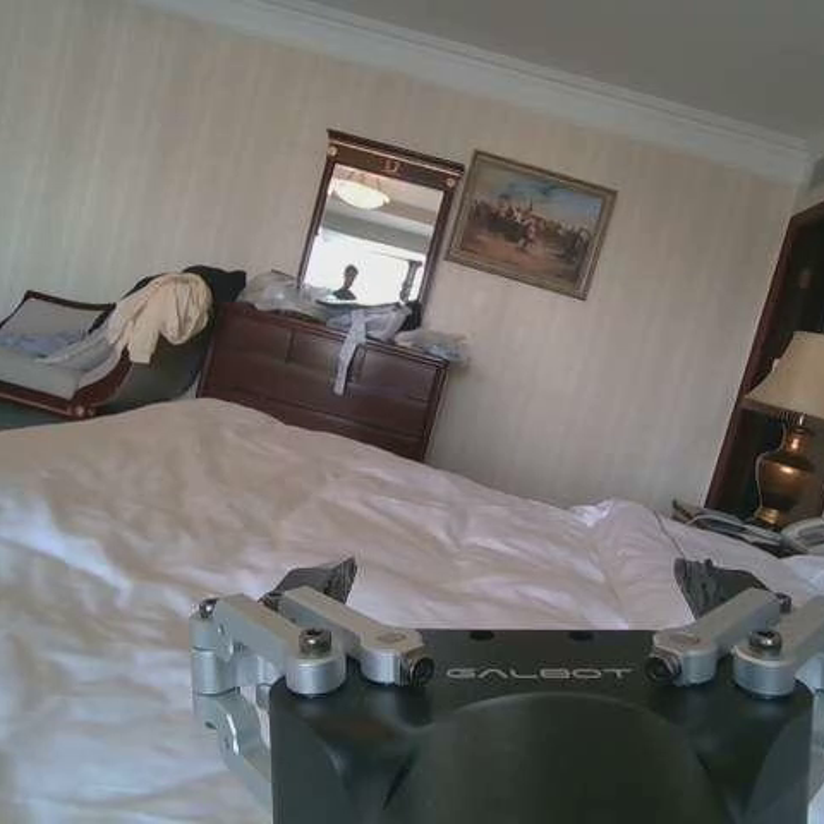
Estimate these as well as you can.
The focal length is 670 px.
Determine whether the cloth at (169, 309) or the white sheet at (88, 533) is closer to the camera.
the white sheet
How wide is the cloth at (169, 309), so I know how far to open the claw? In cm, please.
29.2 cm
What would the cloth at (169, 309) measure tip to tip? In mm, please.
476 mm
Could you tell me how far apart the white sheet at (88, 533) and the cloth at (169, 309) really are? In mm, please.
2468 mm
